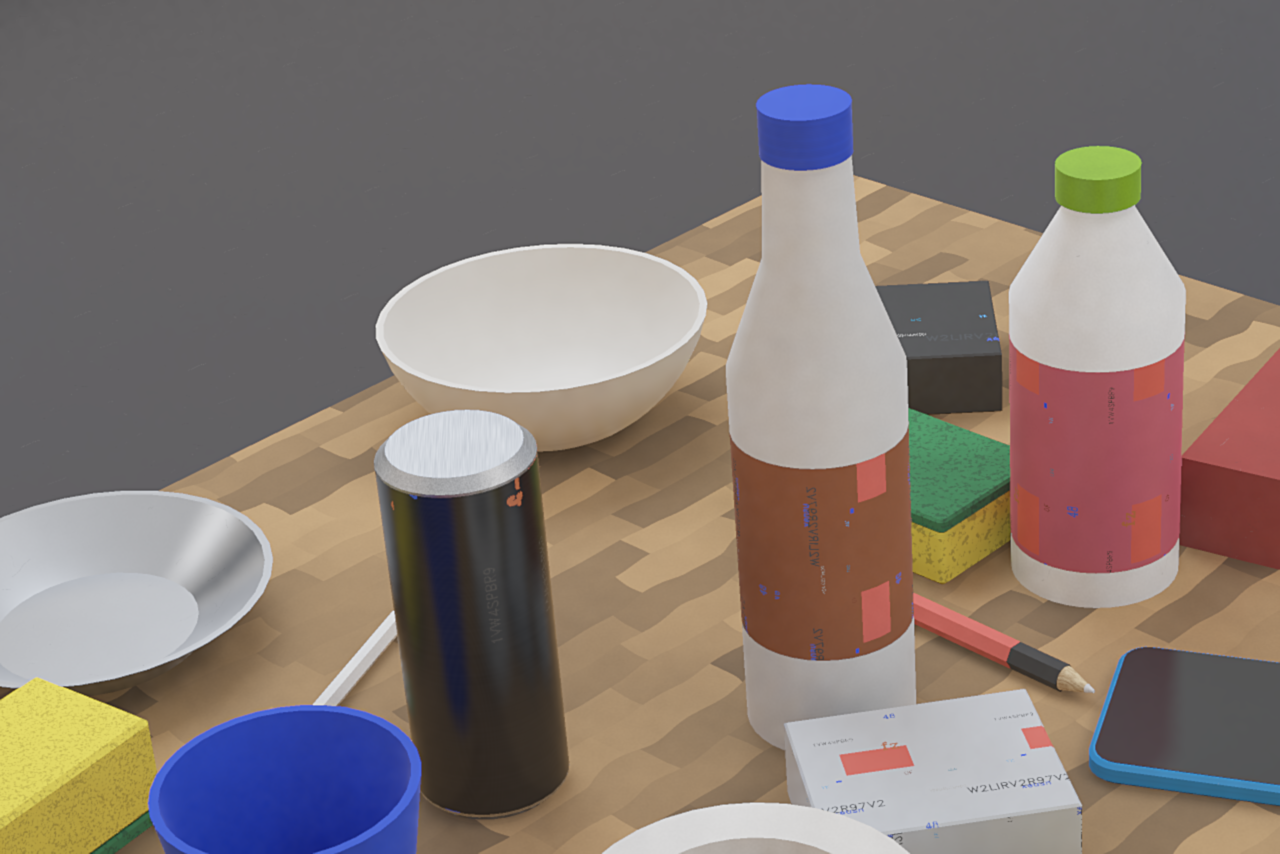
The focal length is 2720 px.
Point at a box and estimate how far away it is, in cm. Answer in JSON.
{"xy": [941, 776], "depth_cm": 87.9}
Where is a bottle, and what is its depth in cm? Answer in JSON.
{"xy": [818, 441], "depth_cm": 88.3}
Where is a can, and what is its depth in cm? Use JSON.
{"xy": [474, 611], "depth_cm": 88.1}
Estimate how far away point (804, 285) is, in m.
0.87
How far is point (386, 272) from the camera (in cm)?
279.5
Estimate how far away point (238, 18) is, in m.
3.51
